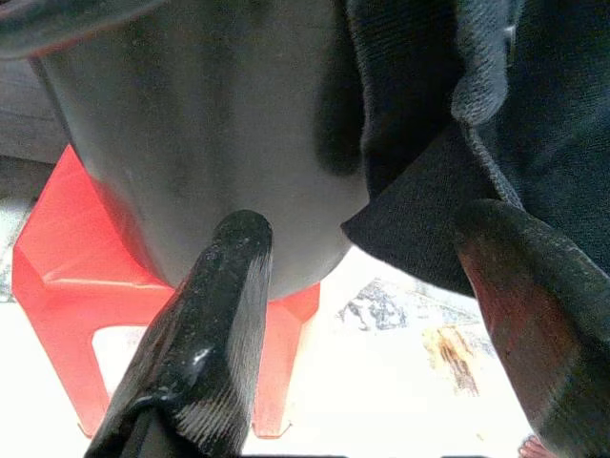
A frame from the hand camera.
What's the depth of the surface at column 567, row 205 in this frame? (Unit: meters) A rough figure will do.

0.11m

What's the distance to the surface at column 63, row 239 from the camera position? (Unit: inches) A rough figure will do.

13in

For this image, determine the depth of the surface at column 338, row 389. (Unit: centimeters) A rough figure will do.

70cm

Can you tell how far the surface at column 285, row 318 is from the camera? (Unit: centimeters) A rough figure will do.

34cm

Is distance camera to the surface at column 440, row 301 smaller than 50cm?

no

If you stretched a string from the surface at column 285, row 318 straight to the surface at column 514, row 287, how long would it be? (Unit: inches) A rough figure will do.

11in

